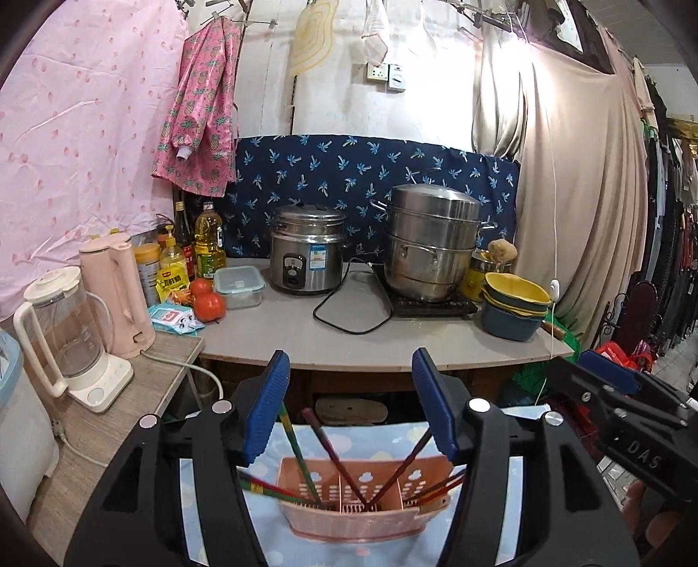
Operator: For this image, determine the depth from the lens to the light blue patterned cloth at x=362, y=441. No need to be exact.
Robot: 16 in
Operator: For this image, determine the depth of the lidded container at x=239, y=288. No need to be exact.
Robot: 28 in
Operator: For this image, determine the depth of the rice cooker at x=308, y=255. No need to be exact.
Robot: 30 in
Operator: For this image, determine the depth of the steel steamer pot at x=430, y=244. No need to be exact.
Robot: 27 in
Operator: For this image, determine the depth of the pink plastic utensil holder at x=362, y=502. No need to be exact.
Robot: 10 in
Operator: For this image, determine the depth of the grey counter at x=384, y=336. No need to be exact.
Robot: 26 in
